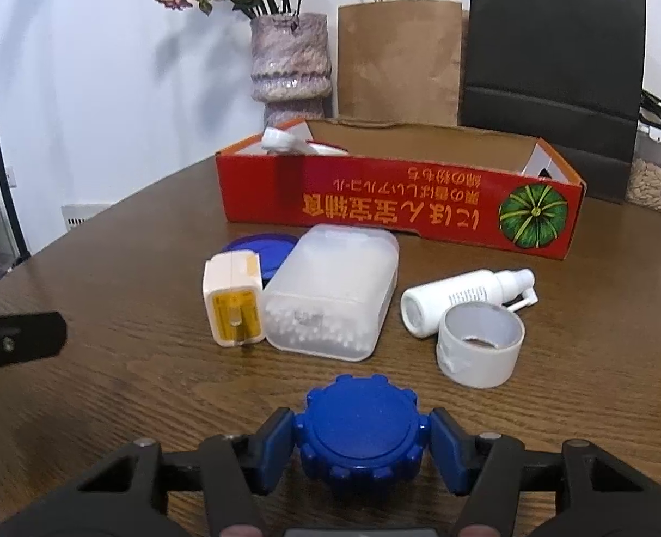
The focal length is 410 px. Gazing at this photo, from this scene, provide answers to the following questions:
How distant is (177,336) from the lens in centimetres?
24.5

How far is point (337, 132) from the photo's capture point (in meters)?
0.56

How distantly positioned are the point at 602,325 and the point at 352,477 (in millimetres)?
219

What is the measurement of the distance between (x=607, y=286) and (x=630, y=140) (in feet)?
1.05

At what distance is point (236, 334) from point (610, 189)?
1.793ft

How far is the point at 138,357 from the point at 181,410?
61mm

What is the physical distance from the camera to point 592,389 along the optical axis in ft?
0.61

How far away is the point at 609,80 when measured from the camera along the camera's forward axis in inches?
16.42

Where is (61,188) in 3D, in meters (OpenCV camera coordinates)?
(-0.892, -0.295, 1.113)

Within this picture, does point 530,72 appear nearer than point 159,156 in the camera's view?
Yes

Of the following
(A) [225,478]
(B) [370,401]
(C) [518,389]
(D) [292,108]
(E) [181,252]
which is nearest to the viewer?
(A) [225,478]

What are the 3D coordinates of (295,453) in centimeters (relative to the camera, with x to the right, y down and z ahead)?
(-1.6, 7.9, 16.1)

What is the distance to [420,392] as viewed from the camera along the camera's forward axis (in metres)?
0.19

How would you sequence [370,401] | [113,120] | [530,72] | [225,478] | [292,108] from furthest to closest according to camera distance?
[113,120], [292,108], [530,72], [370,401], [225,478]

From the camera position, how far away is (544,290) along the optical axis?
277 mm

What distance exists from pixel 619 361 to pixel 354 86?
577 millimetres

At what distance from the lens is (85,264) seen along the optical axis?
0.35 m

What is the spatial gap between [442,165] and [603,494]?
0.955ft

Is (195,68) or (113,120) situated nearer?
(195,68)

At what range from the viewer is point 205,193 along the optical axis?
1.661 ft

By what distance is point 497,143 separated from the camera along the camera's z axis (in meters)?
0.49

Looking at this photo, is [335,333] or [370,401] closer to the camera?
[370,401]

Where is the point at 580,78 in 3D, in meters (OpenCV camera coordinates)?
(0.333, -0.277, 0.437)
